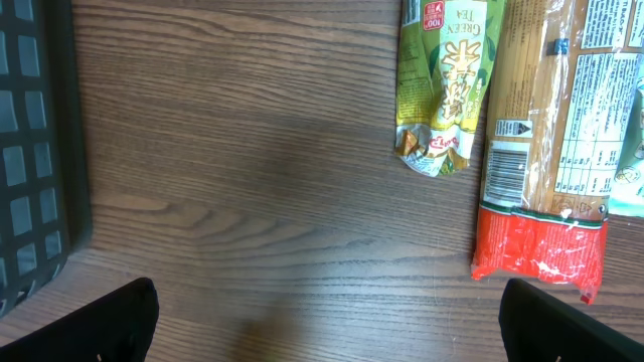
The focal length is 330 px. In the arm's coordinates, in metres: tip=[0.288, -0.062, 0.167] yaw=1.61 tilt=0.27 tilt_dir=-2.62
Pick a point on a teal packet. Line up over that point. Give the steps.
Teal packet: pixel (627, 196)
Going straight down, the gripper lands at: (349, 177)
Error right in the image ~ 0.184 m
Error up in the image ~ 0.000 m
Image right, in the arm's axes = (cos(yaw), sin(yaw)) = (cos(1.61), sin(1.61)) = (-0.039, 0.999)
Image up, in the arm's axes = (-sin(yaw), cos(yaw)) = (-0.999, -0.039)
Move = error right * image right + error up * image up = 0.184 * (-0.039, 0.999) + 0.000 * (-0.999, -0.039) = (-0.007, 0.184) m
Goal = tip + move = (0.288, -0.062) + (-0.007, 0.184) = (0.281, 0.122) m
Length of the move = sqrt((-0.007)**2 + 0.184**2) = 0.184 m
Lined up before moving (within 0.02 m)? 0.184 >= 0.02, so no
